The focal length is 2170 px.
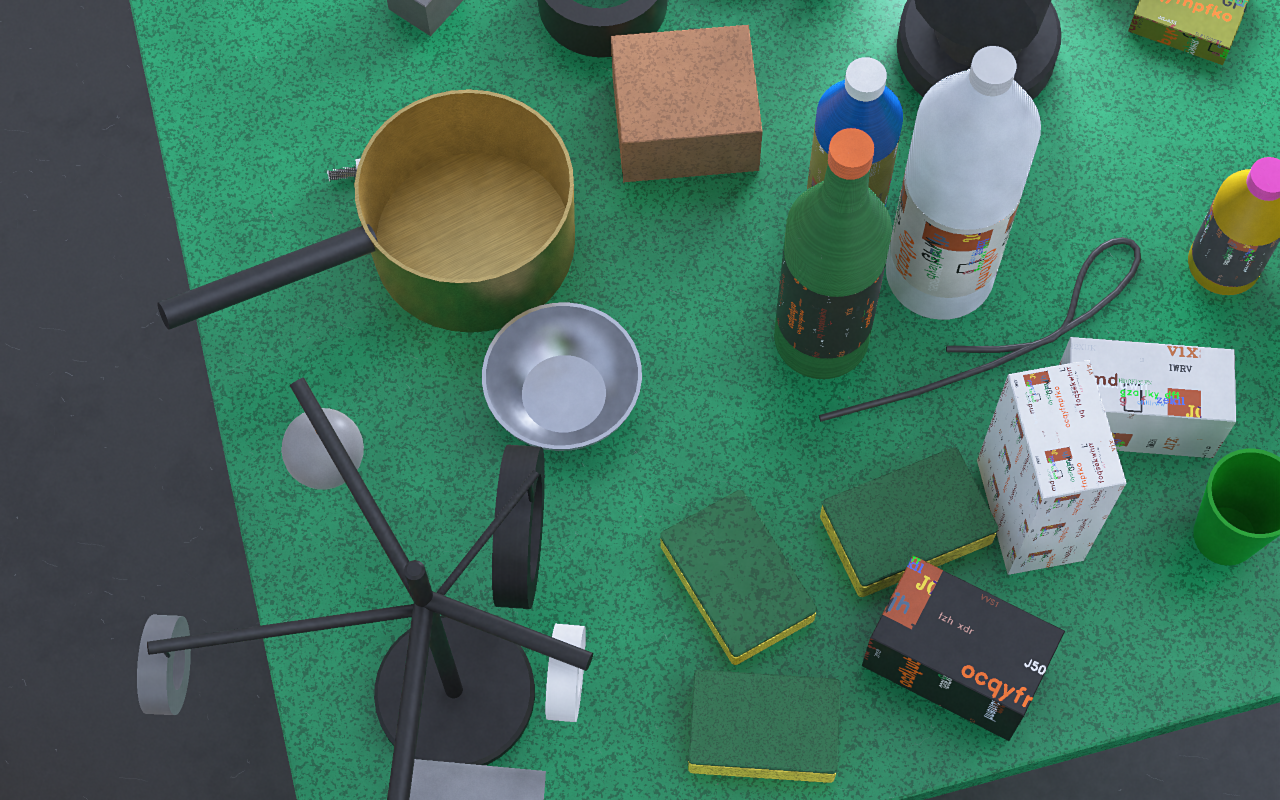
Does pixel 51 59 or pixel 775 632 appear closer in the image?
pixel 775 632

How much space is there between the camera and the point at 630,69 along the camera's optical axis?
69.11 inches

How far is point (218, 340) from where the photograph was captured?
1736 mm

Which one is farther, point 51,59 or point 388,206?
point 51,59

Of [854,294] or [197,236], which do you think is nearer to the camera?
[854,294]

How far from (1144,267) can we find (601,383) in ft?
1.475

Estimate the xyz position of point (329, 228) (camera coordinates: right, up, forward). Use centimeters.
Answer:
(-25.4, 14.0, 177.5)

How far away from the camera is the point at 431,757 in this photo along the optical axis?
5.209 feet

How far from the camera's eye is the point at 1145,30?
1.829 m

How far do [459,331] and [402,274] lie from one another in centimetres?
8.9

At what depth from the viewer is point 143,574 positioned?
2.492 m

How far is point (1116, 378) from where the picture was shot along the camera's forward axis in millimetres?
1634

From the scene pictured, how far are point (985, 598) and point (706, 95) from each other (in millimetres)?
469

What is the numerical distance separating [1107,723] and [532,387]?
0.509m

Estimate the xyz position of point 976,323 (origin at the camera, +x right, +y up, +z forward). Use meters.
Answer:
(0.269, 0.061, 1.736)

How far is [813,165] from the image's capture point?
5.613 feet

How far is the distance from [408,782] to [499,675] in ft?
0.885

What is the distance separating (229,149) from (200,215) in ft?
0.212

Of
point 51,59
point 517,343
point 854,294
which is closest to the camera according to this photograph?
point 854,294

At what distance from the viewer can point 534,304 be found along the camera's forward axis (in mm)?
1730

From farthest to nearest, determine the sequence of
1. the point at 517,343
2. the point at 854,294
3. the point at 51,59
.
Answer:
the point at 51,59
the point at 517,343
the point at 854,294

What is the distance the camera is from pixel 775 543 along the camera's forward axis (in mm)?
1636

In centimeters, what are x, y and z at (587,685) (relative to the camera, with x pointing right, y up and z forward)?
(-3.9, -21.3, 162.2)
